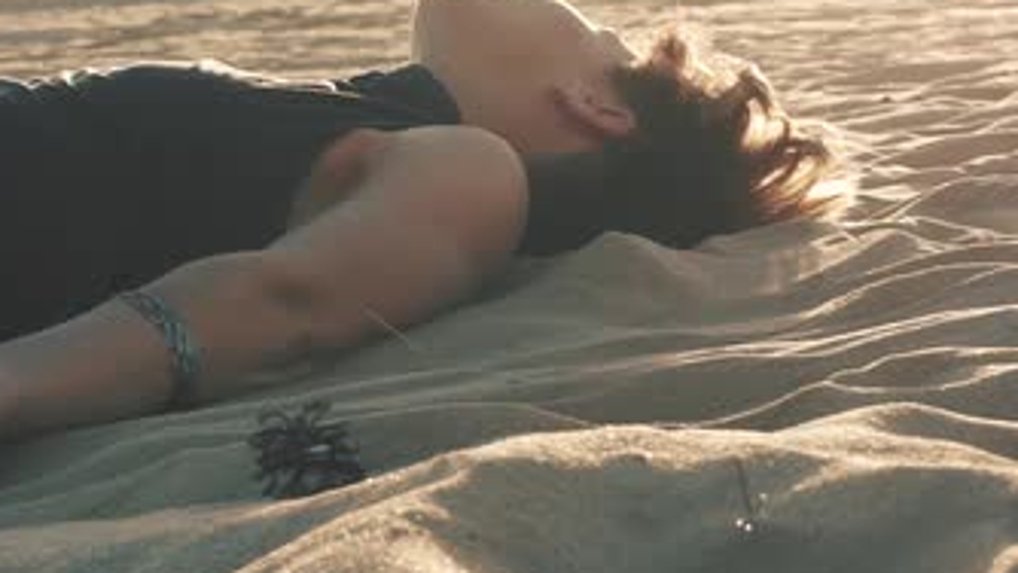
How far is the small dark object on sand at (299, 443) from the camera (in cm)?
215.8
